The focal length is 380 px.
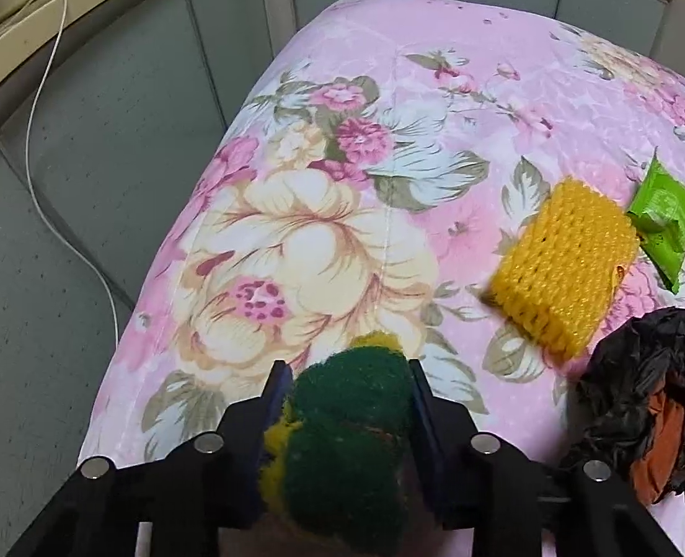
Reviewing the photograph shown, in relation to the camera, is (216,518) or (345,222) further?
(345,222)

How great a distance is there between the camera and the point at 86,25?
0.27m

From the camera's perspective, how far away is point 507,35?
243 mm

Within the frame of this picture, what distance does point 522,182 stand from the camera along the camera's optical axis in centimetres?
16.4

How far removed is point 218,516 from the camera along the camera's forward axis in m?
0.06

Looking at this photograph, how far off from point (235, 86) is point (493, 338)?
798 millimetres

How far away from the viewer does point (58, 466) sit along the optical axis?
0.920 feet

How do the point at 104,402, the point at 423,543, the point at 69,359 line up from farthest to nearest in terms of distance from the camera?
the point at 69,359 > the point at 104,402 > the point at 423,543

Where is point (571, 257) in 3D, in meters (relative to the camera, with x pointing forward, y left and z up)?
(0.118, -0.081, 0.008)

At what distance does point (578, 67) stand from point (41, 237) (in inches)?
19.40

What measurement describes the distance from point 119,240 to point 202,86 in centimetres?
33.9

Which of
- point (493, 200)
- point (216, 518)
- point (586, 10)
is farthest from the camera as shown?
point (586, 10)

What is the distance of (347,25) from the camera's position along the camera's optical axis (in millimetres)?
247

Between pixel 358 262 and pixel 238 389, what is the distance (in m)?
0.06

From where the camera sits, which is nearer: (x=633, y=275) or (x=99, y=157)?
(x=633, y=275)

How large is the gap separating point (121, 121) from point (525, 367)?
0.48 metres

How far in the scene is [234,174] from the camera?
6.71 inches

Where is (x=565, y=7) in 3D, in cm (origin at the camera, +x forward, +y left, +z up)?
(71.8, -61.4, 74.5)

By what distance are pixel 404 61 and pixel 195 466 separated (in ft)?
0.79

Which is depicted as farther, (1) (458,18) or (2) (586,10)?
(2) (586,10)

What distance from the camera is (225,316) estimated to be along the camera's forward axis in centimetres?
13.3

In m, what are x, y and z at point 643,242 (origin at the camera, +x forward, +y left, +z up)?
(0.142, -0.145, 0.017)

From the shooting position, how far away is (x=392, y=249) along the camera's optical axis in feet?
0.48
